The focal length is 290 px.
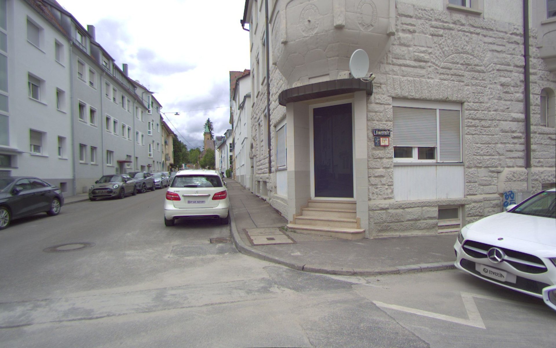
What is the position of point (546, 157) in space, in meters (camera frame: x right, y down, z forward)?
(7.94, -0.55, 8.49)

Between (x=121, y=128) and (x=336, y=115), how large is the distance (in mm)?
28206

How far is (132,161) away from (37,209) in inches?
936

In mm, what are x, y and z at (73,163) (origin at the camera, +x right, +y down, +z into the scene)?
(-13987, -787, 19254)

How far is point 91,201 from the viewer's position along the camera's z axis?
49.5 ft

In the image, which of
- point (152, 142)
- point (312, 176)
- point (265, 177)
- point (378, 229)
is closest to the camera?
point (378, 229)

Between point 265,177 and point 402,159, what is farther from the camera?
point 265,177

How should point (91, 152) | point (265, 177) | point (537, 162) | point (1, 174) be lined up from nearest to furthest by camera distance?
point (537, 162) → point (265, 177) → point (1, 174) → point (91, 152)

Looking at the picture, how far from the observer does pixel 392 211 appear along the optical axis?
6654 millimetres

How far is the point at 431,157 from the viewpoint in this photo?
24.5 feet

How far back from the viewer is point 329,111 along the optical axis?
732cm

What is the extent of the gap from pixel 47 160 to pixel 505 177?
21118 mm

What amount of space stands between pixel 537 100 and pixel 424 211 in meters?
5.57

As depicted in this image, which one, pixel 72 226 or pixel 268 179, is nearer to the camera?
pixel 72 226

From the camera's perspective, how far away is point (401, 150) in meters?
7.49

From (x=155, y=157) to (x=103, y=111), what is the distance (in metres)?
19.9

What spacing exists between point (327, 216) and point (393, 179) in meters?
1.79

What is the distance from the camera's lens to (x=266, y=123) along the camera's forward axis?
11.1m

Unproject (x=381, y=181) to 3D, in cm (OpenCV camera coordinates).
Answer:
(237, 13, 666)

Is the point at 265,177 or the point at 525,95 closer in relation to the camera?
the point at 525,95

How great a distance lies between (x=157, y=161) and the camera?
45.2 meters

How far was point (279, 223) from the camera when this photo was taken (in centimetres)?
757

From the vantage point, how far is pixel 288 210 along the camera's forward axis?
7.20m
